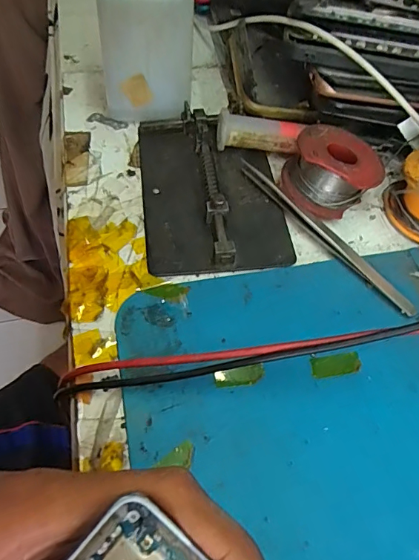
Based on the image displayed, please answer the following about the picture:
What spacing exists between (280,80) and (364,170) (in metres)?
0.103

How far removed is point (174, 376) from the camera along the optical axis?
18.4 centimetres

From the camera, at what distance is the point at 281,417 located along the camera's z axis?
18.9cm

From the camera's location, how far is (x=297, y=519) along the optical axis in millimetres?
170

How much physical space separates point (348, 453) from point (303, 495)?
0.086 ft

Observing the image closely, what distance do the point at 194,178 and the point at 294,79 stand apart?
10.4cm

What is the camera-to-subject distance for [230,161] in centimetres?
27.2

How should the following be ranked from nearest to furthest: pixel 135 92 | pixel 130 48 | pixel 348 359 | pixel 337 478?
pixel 337 478, pixel 348 359, pixel 130 48, pixel 135 92

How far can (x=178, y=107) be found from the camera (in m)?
0.274

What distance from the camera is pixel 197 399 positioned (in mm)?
192

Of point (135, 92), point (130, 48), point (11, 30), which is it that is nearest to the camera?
point (130, 48)

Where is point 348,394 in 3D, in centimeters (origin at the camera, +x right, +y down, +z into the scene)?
(6.3, 5.2, 19.7)

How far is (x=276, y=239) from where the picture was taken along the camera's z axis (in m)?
0.241

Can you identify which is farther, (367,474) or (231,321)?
(231,321)

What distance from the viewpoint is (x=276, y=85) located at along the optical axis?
0.963 feet

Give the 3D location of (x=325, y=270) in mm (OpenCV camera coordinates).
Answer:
(62, -5, 232)

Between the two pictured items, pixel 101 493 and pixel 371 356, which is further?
pixel 371 356

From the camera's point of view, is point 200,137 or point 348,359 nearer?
point 348,359

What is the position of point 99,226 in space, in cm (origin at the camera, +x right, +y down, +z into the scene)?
(-6.1, -2.9, 24.0)

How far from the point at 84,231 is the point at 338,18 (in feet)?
0.633

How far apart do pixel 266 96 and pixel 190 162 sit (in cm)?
6.8

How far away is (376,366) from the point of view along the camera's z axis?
0.204 metres

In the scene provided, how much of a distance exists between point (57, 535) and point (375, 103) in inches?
10.50
